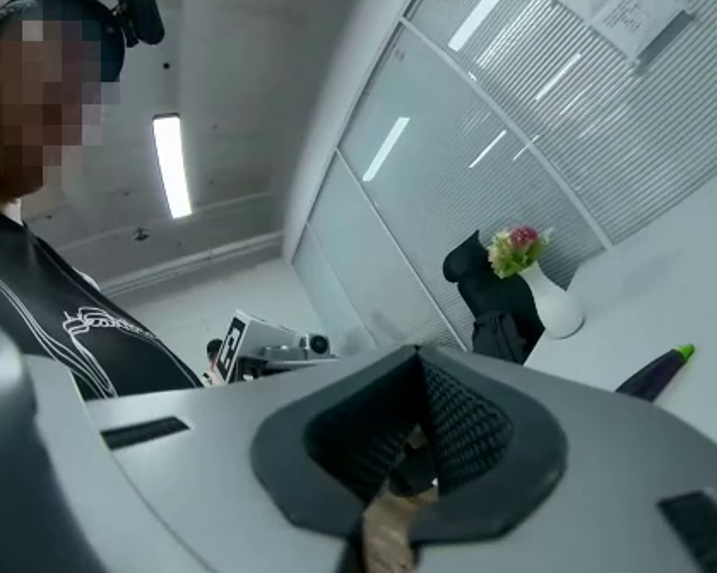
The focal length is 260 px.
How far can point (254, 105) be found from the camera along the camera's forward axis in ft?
8.28

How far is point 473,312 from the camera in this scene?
1.37 metres

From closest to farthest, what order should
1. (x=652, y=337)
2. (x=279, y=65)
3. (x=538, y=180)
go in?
(x=652, y=337)
(x=538, y=180)
(x=279, y=65)

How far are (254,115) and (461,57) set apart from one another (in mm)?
2656

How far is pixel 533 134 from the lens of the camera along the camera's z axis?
795 mm

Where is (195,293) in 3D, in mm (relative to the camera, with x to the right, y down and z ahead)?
(-2258, 170, 3551)

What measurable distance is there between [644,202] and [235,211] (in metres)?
4.27

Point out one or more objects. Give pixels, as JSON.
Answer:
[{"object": "eggplant", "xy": [656, 373]}]

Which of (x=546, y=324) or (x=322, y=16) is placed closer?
(x=546, y=324)

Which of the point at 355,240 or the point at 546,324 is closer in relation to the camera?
the point at 546,324

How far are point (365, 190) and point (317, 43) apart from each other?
146.4 centimetres

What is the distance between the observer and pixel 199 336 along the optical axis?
133.01 inches

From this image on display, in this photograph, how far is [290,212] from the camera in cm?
329.7

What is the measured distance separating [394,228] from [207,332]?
295.6 cm

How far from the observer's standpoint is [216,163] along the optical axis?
3.08 meters

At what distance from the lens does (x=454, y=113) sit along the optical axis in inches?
41.73

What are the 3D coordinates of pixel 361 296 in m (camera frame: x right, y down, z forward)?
(0.030, 0.101, 2.576)

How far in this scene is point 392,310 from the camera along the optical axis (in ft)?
7.35
